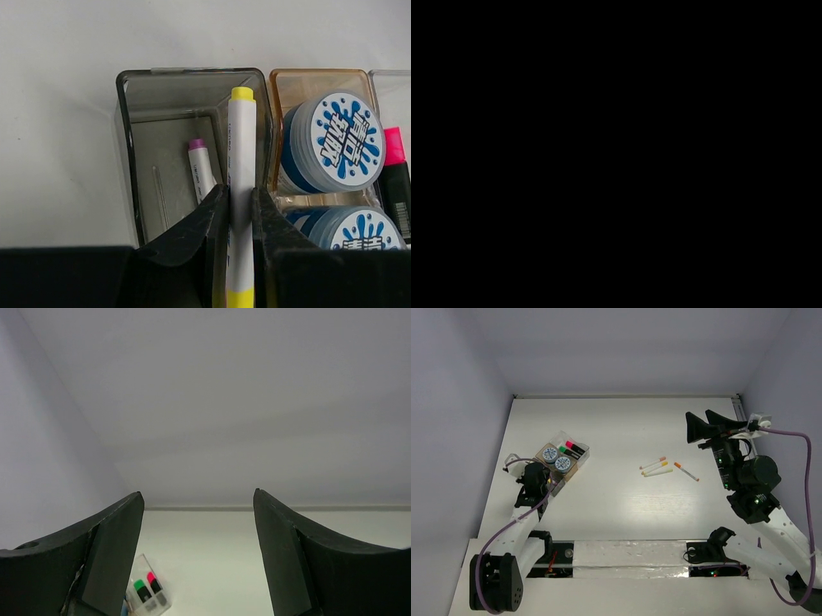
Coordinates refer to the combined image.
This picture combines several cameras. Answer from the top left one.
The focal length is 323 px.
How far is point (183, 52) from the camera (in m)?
0.233
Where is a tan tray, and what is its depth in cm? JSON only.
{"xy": [317, 80], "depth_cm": 20.5}
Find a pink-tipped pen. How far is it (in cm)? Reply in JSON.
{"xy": [202, 167], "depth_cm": 21.6}
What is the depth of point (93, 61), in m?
0.204
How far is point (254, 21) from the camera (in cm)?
26.6
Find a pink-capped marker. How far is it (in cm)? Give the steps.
Pixel: (397, 181)
Edge pixels: (380, 189), (410, 184)
Span in the image = √((410 - 380)² + (189 - 184)²) = 30 px
Real span ≈ 2.6 cm
Distance from the camera = focal length · real span / span in the image = 323 · 2.6 / 30 = 28.0 cm
